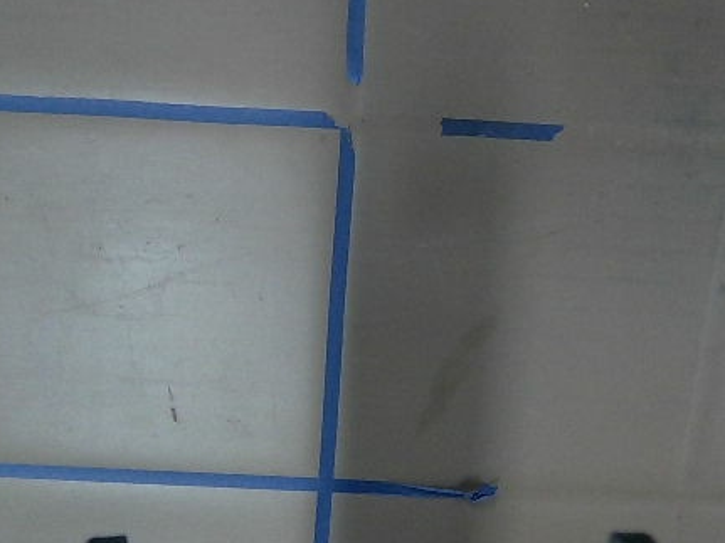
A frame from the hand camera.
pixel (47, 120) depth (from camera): 46.1 cm.
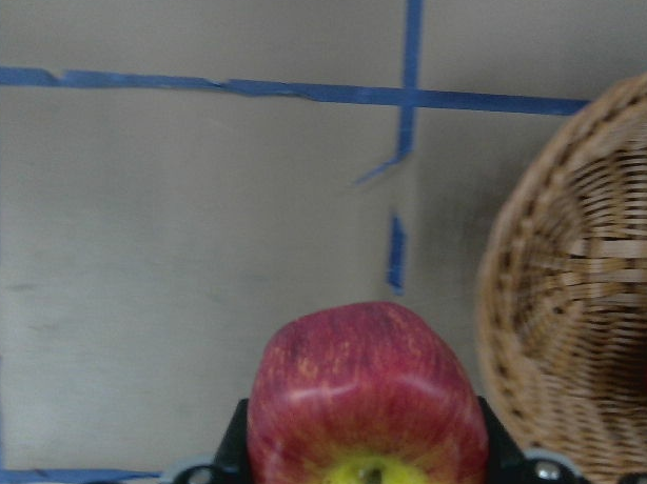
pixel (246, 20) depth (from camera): 27.5 cm.
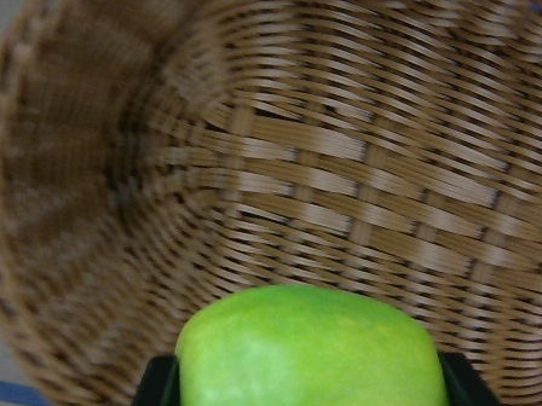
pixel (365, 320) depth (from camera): 15.0 cm.
